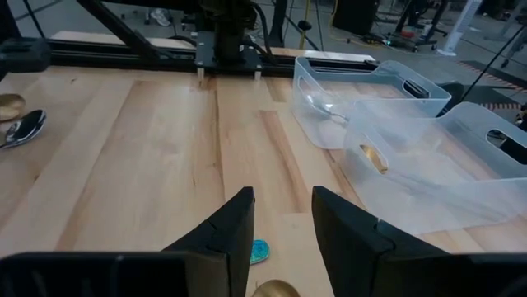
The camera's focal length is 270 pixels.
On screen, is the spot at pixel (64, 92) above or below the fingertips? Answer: above
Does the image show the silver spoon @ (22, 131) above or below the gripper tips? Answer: above
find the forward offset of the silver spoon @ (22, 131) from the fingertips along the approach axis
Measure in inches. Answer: approximately 7.8 inches
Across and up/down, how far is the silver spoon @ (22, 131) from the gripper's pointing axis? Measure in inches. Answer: 11.3 inches left, 1.3 inches down
